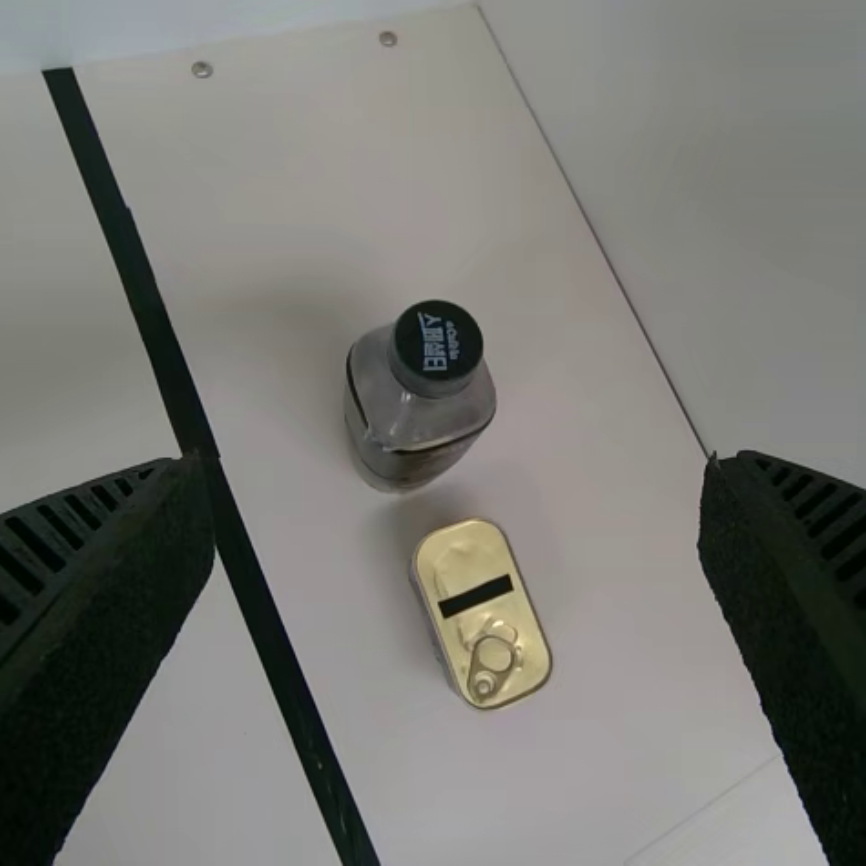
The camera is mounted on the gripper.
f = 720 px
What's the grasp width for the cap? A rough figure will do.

0.04 meters.

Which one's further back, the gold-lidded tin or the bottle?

The gold-lidded tin.

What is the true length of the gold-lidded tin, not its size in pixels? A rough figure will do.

0.10 meters.

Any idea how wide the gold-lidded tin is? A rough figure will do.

0.06 meters.

